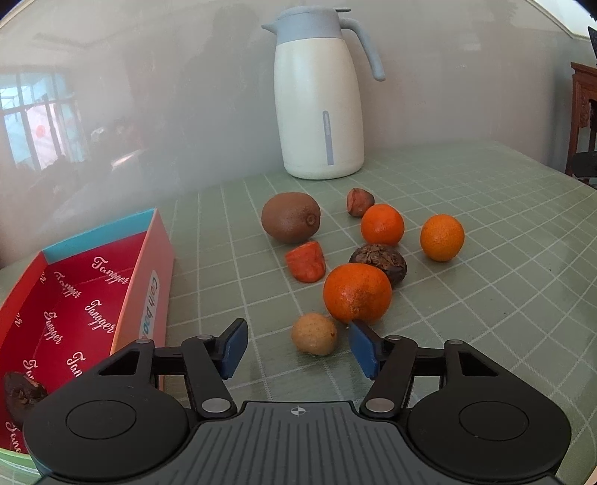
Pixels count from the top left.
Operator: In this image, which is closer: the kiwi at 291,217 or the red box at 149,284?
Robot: The red box
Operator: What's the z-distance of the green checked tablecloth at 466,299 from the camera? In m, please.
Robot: 0.175 m
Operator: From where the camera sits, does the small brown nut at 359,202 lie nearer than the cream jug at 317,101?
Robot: Yes
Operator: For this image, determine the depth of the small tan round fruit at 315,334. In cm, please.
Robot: 14.9 cm
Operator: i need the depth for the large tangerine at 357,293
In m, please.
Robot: 0.151 m
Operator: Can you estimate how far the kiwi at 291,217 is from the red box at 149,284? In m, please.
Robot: 0.127 m
